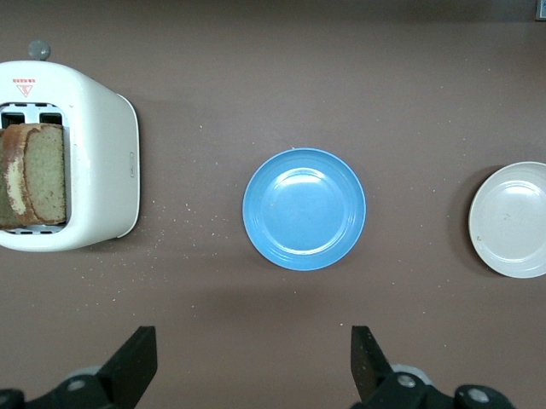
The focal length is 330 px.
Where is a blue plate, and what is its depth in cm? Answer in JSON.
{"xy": [304, 202], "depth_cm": 54.9}
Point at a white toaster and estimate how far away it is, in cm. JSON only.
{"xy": [40, 91], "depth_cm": 36.9}
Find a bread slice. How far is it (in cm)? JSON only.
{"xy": [32, 155], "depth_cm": 31.9}
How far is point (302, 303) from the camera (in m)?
0.567
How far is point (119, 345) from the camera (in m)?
0.556
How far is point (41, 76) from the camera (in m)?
0.368
